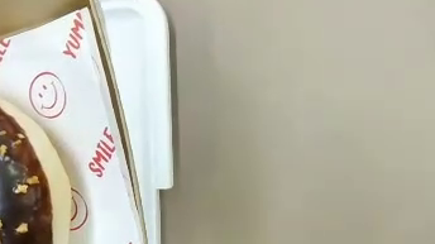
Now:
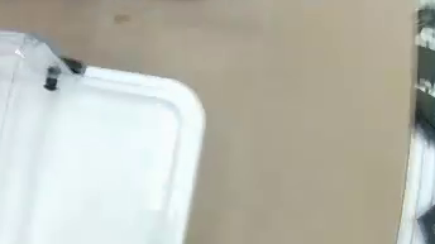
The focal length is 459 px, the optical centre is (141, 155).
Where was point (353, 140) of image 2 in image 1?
out of view
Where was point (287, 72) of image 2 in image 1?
out of view
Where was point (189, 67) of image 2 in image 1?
out of view
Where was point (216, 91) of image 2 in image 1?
out of view
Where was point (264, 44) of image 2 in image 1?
out of view
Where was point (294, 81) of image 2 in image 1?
out of view
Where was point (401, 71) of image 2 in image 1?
out of view
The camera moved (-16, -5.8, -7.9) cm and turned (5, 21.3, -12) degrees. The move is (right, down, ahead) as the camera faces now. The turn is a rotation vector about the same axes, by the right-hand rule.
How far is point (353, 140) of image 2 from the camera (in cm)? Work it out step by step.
Match in image 1: out of view, so can't triangulate
Depth ≈ 47.6 cm
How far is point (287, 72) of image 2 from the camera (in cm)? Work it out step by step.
Match in image 1: out of view, so can't triangulate
Depth ≈ 48.0 cm
